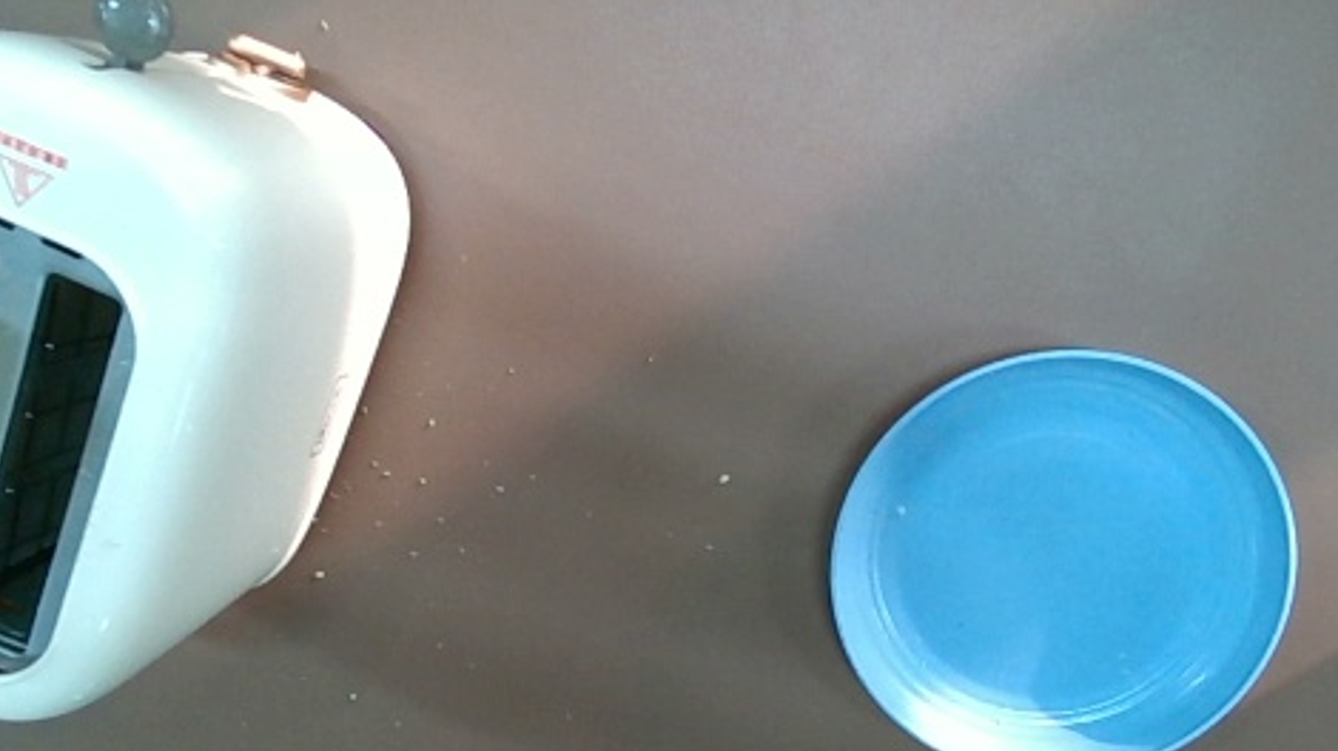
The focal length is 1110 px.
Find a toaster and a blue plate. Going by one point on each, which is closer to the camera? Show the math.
Toaster: pixel (180, 228), depth ≈ 32.3 cm
Blue plate: pixel (1066, 558), depth ≈ 49.8 cm
Depths: 32.3 < 49.8
Answer: toaster
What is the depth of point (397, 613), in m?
0.53
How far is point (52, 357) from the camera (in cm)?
35.1
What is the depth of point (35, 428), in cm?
35.4
